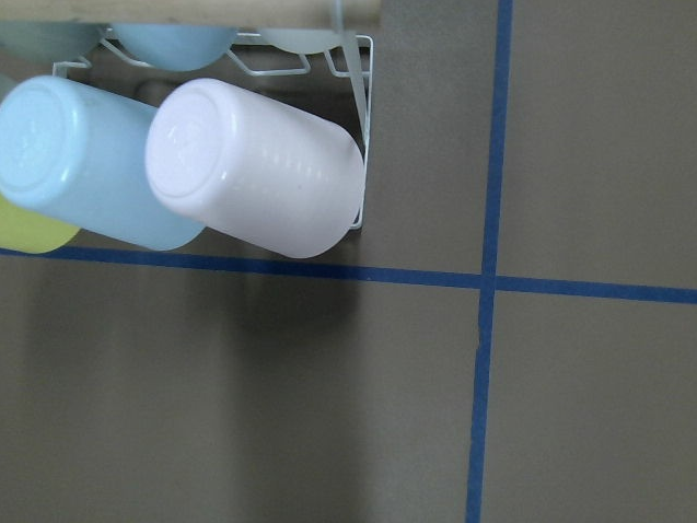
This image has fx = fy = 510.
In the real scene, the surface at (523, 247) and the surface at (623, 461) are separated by 15.6cm, point to point.
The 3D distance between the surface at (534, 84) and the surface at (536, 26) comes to 4.2cm.
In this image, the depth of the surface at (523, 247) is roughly 34.7cm.
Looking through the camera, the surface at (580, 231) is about 34.5cm away.
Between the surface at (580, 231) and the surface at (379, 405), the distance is 18.2cm.
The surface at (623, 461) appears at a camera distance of 33.6cm.
